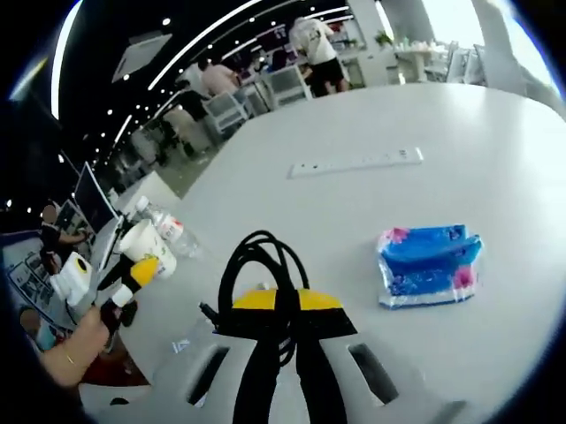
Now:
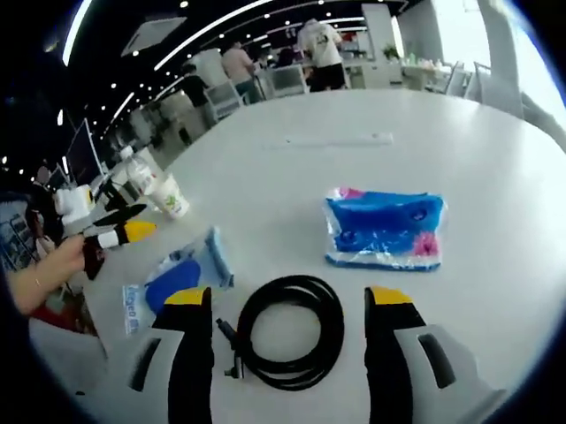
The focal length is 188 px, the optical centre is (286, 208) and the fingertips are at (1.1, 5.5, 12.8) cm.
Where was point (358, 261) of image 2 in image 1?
[408, 302]
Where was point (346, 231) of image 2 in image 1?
[396, 277]
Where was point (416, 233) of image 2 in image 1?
[455, 269]
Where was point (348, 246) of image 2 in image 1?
[401, 291]
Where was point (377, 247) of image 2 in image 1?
[423, 287]
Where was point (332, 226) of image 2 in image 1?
[387, 277]
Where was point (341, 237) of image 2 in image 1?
[394, 283]
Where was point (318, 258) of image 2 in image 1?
[371, 303]
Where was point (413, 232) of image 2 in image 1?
[453, 268]
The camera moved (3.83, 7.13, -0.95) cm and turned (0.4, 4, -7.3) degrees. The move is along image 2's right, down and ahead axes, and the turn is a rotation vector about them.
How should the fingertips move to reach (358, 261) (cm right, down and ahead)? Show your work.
In image 1: (408, 302)
Lens distortion: too large to triangulate
Depth ≈ 17.8 cm
Right of the camera ≈ 7.4 cm
Down from the camera ≈ 5.4 cm
From the fingertips = (right, down, depth) - fingertips = (7.4, 5.4, 17.8) - (1.1, 5.5, 12.8) = (6.3, -0.1, 5.0) cm
Between the fingers? no
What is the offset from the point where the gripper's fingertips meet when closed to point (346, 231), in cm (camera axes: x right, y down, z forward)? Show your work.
In image 1: (396, 277)
Lens distortion: too large to triangulate
Depth ≈ 20.1 cm
Right of the camera ≈ 6.6 cm
Down from the camera ≈ 2.6 cm
From the fingertips = (right, down, depth) - fingertips = (6.6, 2.6, 20.1) - (1.1, 5.5, 12.8) = (5.5, -2.9, 7.3) cm
Between the fingers? no
